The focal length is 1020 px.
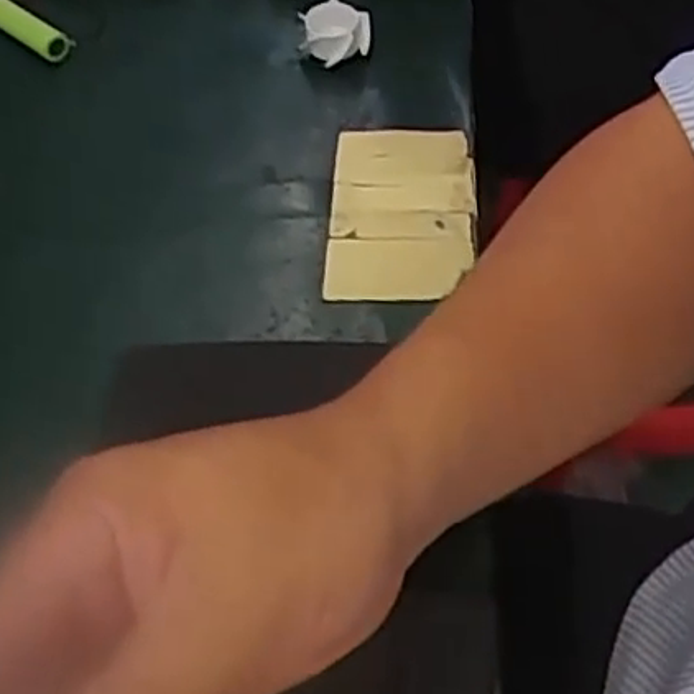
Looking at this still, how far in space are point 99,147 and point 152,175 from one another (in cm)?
2.9

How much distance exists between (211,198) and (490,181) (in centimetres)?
49.3

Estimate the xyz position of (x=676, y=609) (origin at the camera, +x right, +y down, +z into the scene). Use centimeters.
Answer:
(15.0, 12.0, 46.6)

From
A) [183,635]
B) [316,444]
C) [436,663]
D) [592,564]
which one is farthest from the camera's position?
[592,564]

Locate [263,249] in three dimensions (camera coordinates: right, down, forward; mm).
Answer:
(-33, -39, 413)

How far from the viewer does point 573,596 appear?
0.469 metres

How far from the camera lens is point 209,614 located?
220mm

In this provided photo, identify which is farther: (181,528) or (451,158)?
(451,158)

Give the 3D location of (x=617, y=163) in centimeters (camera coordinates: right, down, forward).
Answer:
(9.4, -6.4, 34.8)

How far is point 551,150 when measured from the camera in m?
0.838

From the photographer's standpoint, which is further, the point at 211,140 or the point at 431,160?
the point at 211,140

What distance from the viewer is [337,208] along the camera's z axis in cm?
42.3

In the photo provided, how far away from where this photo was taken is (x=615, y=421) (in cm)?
35.1

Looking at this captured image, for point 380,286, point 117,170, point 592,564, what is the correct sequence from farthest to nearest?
point 117,170 → point 592,564 → point 380,286

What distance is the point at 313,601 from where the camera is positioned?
22.9cm

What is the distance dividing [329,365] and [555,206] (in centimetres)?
10.1

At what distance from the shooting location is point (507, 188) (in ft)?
2.900

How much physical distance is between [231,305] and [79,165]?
0.172 metres

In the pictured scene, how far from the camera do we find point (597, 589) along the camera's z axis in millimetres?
473

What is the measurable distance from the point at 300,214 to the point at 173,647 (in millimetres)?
238

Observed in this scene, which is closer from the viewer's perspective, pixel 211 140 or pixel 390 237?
pixel 390 237

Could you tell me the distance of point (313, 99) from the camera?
0.480 meters

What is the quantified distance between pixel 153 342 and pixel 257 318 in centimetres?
3.9
